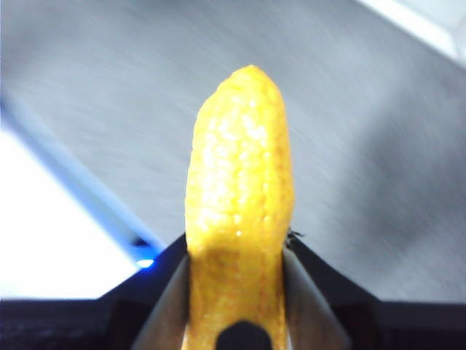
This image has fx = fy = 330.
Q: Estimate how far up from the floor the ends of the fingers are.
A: 0.151 m
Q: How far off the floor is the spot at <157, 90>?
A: 0.000 m
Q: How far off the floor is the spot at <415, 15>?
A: 0.047 m
